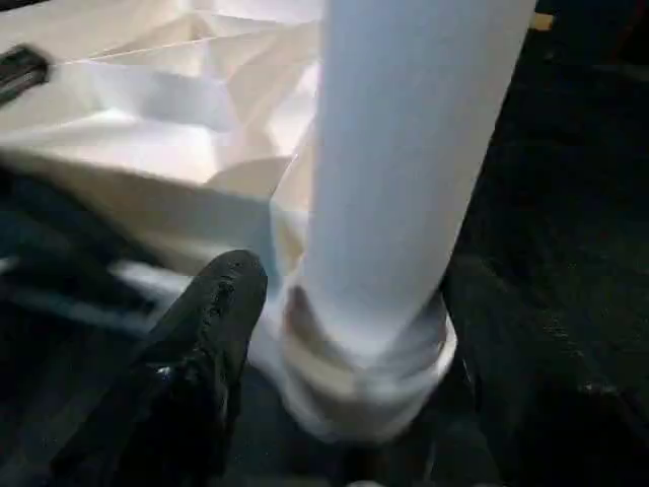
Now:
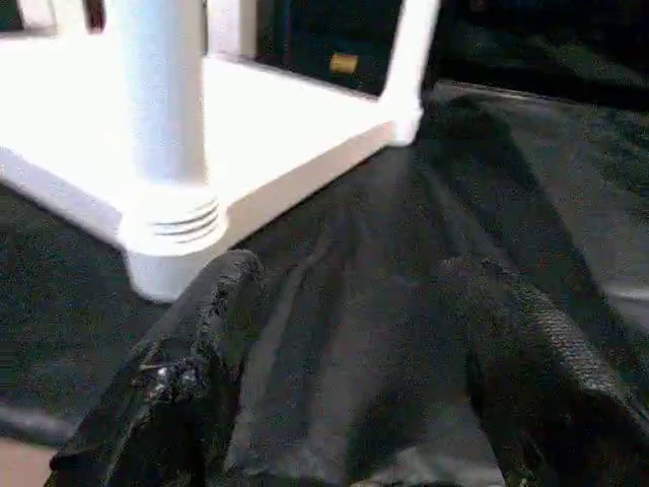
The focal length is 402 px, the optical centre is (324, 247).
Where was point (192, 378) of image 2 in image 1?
on the gripper
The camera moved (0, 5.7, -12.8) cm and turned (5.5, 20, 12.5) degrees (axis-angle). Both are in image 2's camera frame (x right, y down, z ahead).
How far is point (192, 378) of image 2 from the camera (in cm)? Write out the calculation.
Same point in image 1: it moves with the camera, so can't triangulate
Depth by eye ≈ 6.7 cm
